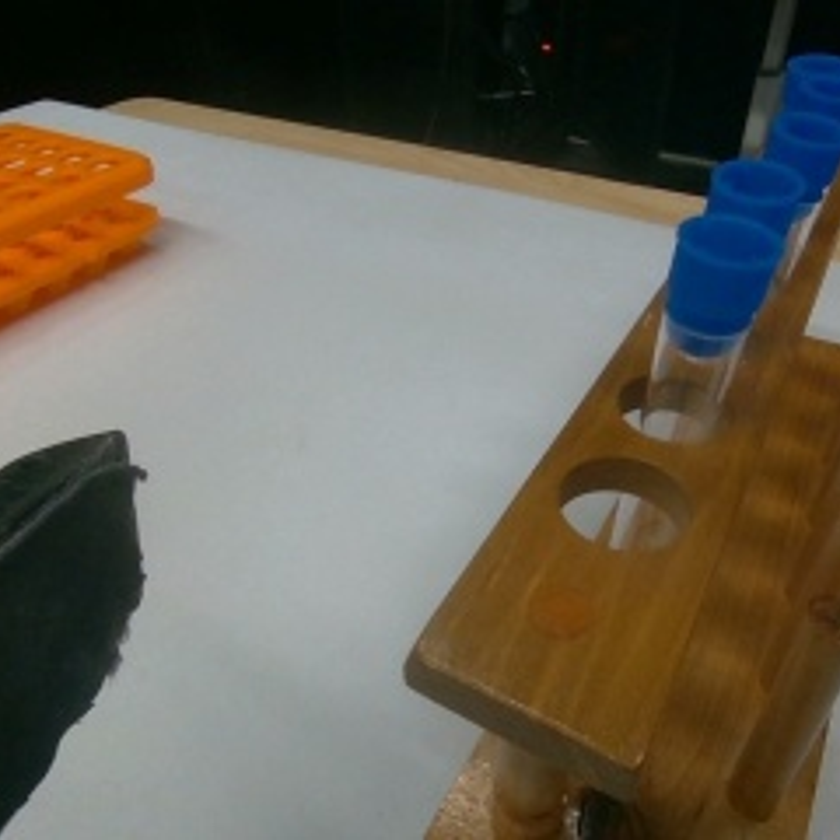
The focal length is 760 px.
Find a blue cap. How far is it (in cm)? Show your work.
Location: (757, 187)
Endpoints: (712, 177), (795, 204)
Size in pixels = sqrt((795 - 712)^2 + (204 - 177)^2) = 87 px
Actual size: about 1.5 cm
Depth = focal length * actual size / size in pixels = 760 * 1.5 / 87 = 13.1 cm
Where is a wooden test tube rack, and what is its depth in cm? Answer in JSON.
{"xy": [596, 649], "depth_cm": 10.8}
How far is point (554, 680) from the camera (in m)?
0.105
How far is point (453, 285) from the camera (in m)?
0.369
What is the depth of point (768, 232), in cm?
12.7
